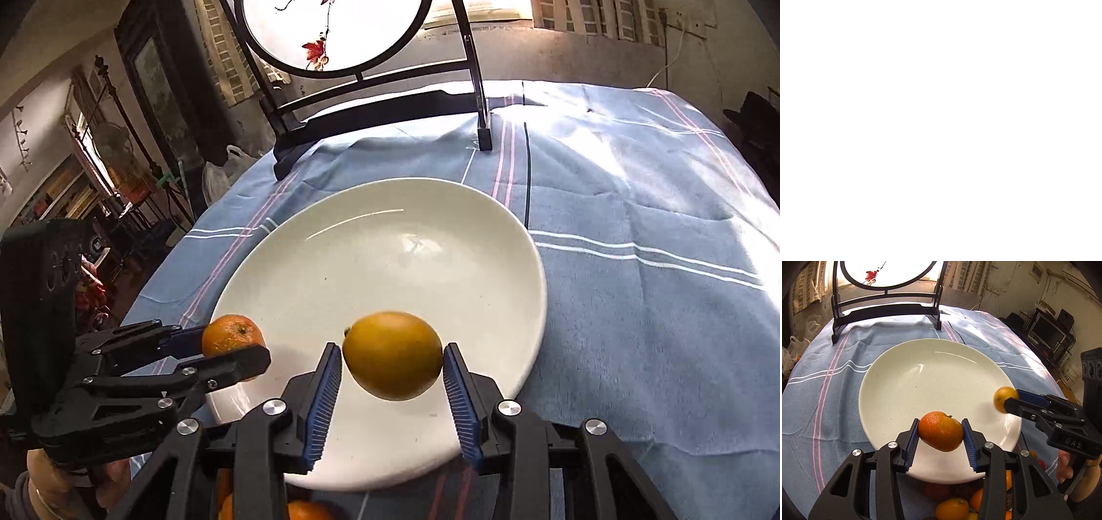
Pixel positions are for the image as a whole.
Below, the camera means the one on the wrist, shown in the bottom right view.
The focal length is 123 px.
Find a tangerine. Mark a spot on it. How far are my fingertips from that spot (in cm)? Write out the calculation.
Where the fingertips would meet: at (940, 423), depth ≈ 13.1 cm
Tangerine: at (940, 430), depth ≈ 9.5 cm
Forward = object depth - fingertip depth = 9.5 - 13.1 = -3.6 cm
Right of the fingertips ≈ 0.0 cm
Down from the fingertips ≈ -0.4 cm
Straight-line distance = √(forward² + right² + down²) = √((-3.6)² + 0.0² + (-0.4)²) = 3.6 cm
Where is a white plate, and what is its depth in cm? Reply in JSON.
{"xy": [893, 388], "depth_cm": 18.6}
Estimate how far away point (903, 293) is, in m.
0.280
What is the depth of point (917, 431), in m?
0.103
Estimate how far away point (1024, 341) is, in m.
0.896
